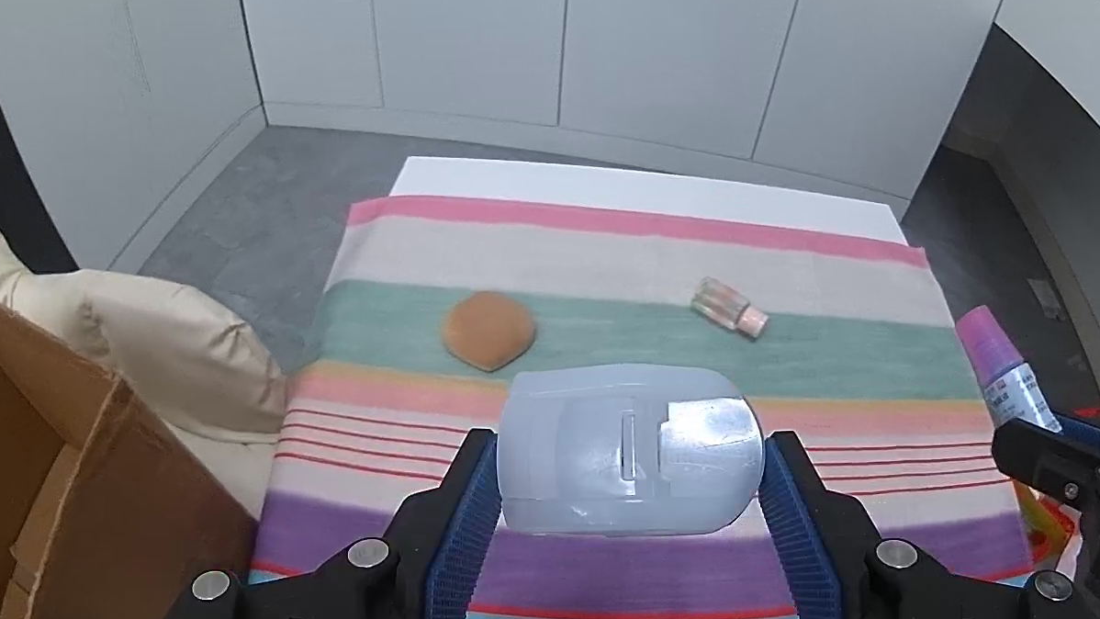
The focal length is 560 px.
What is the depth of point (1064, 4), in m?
0.665
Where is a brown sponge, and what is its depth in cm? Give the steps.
Pixel: (487, 331)
Opposite edges: (448, 312), (528, 349)
Apparent size = √((528 − 448)² + (349 − 312)²) = 88 px
Actual size ≈ 6.7 cm
Depth = focal length × actual size ÷ apparent size = 560 × 6.7 ÷ 88 = 42.6 cm
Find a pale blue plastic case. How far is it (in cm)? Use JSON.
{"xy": [629, 447], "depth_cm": 10.9}
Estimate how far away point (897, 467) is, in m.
0.377
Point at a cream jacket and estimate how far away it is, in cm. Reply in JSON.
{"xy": [172, 350], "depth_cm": 31.4}
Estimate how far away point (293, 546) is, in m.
0.283
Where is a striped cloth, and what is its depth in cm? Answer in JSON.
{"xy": [632, 562], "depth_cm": 31.5}
